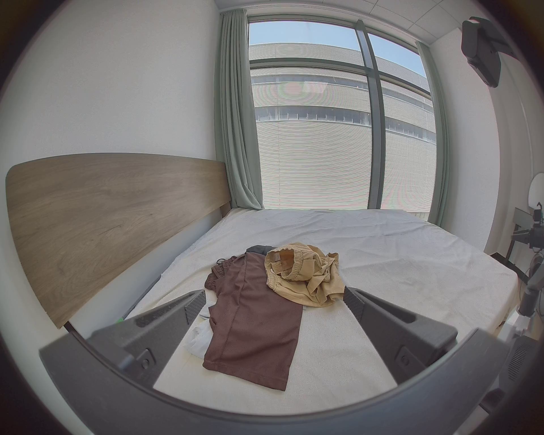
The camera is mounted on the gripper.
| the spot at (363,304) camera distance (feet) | 0.2 |
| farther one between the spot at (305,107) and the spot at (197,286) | spot at (305,107) |
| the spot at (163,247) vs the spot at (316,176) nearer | spot at (163,247) |
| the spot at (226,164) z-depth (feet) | 4.3 |
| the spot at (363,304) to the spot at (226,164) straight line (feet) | 4.8 |
